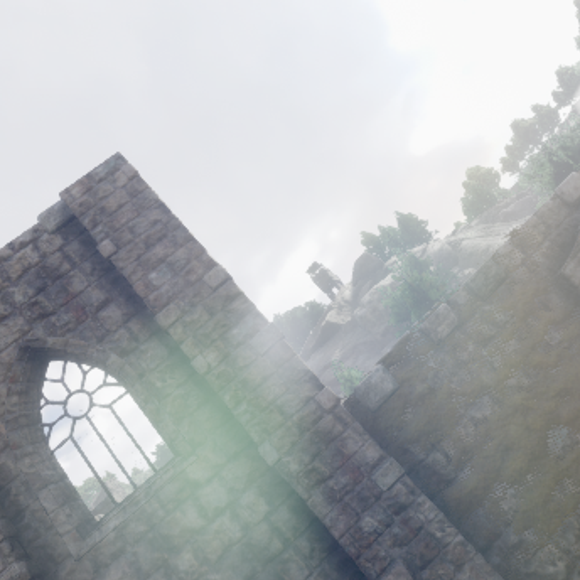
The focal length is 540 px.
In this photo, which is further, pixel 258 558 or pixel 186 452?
pixel 186 452

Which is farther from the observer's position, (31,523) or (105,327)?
(105,327)

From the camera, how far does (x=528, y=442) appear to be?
7.92 m

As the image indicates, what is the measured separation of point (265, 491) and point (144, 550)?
185 centimetres

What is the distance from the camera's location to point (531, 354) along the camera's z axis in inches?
328

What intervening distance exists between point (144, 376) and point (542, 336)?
20.8 ft

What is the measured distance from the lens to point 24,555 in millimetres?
7892

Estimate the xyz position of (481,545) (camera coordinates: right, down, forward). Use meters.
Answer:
(2.68, 3.56, 7.55)

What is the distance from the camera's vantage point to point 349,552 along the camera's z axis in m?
7.36

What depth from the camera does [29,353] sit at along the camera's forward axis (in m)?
9.10

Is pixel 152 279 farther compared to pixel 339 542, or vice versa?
pixel 152 279

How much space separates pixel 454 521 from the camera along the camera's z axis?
302 inches

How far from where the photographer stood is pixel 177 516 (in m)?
7.99

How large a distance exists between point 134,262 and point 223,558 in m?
4.73

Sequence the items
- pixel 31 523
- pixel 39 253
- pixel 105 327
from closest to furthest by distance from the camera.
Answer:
pixel 31 523, pixel 105 327, pixel 39 253

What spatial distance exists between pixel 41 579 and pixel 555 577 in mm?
7074

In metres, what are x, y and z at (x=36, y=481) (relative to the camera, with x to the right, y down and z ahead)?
(-3.75, 2.84, 8.36)

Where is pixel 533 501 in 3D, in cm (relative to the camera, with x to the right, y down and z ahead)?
(349, 301, 766)

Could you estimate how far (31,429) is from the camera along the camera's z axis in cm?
884

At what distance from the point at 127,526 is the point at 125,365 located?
2.36m

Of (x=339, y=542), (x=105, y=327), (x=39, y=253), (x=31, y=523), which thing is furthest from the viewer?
(x=39, y=253)

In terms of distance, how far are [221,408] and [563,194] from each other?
6.81m

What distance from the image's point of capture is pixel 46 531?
26.5 ft
